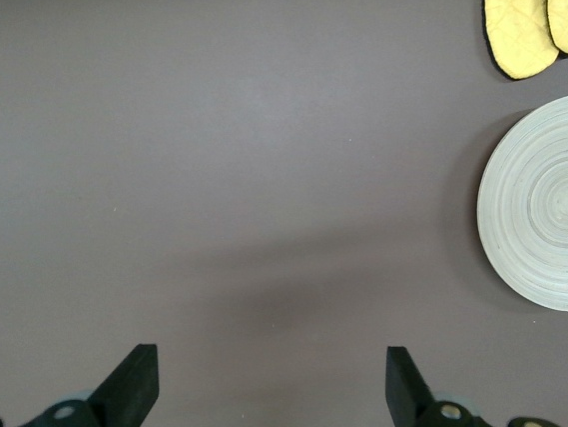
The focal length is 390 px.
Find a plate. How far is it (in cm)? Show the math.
Pixel: (547, 187)
Opposite edges: (546, 105), (546, 306)
Size in pixels = 306 - 105 = 201 px
Actual size ~ 27.7 cm
Distance from the camera = focal length * actual size / size in pixels = 390 * 27.7 / 201 = 53.7 cm
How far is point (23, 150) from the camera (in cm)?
52.7
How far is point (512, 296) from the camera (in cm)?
56.6
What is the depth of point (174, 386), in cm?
57.1
